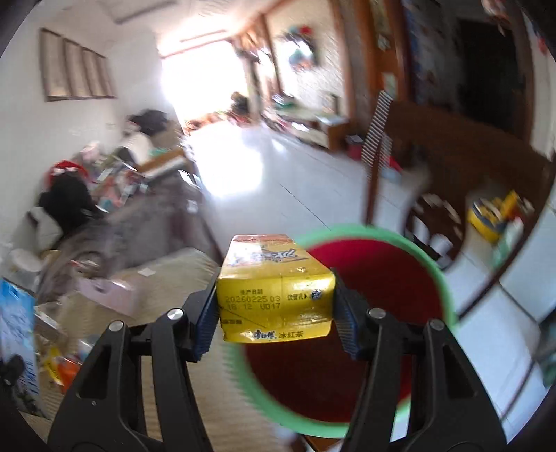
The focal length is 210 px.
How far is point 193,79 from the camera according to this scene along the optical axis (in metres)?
3.826

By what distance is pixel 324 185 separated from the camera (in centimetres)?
188.6

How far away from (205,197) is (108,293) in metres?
1.998

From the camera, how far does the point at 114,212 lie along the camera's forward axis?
2.019 feet

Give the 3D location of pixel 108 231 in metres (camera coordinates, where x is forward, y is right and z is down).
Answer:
(0.513, -0.523, 0.042)

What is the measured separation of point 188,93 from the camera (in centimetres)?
396.5

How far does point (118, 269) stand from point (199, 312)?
438 millimetres

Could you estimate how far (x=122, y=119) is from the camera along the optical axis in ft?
7.594

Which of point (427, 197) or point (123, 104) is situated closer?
point (427, 197)

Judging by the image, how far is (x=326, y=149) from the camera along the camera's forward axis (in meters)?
2.517

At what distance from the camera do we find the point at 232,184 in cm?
226.4

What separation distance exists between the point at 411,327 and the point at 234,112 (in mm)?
5137

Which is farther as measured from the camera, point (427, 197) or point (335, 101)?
point (335, 101)

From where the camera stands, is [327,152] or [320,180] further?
[327,152]

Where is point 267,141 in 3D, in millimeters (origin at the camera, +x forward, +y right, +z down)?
(3182, -144, -1190)

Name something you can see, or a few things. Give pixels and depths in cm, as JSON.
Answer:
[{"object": "yellow iced-tea carton", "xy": [275, 292], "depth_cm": 9.4}]

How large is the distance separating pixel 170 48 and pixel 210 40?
931mm

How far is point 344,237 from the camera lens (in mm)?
269
